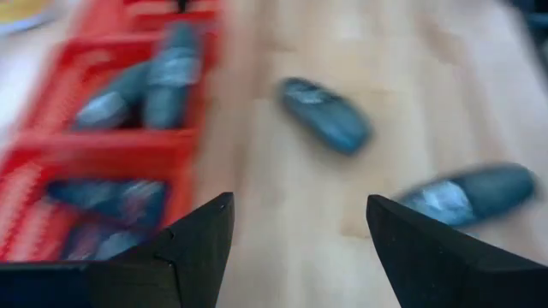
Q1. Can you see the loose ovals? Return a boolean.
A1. True

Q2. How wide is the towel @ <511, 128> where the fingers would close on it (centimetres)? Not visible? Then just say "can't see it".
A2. can't see it

